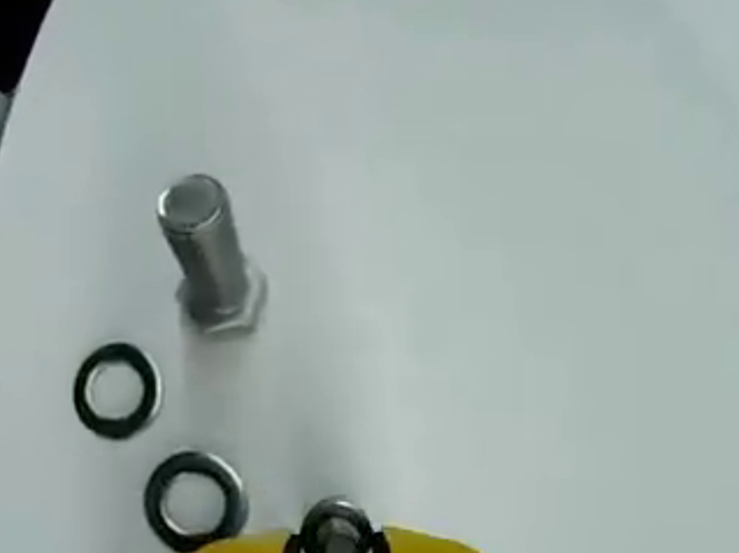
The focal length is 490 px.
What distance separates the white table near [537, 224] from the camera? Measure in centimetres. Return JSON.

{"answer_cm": 20.3}

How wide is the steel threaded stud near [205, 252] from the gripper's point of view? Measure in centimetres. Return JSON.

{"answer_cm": 1.8}

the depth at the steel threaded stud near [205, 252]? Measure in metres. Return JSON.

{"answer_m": 0.132}

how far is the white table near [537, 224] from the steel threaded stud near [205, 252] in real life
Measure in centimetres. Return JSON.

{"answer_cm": 15.1}

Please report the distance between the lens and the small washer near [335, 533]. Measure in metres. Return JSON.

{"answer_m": 0.124}

